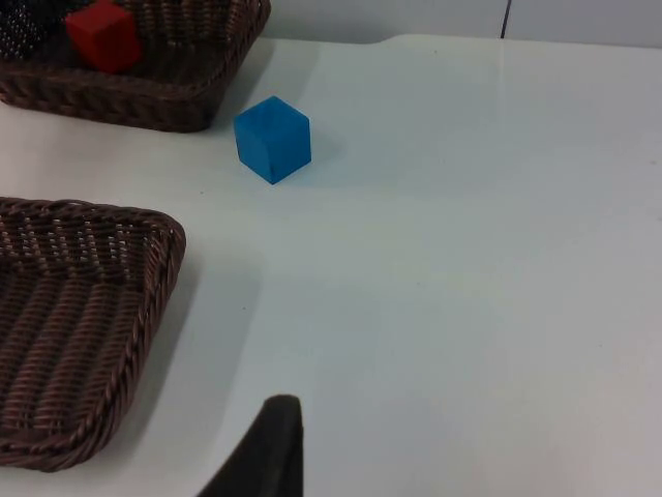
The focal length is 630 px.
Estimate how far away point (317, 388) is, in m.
0.435
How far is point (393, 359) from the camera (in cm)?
44.9
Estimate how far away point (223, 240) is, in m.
0.528
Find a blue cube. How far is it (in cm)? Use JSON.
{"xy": [272, 139], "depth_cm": 53.8}
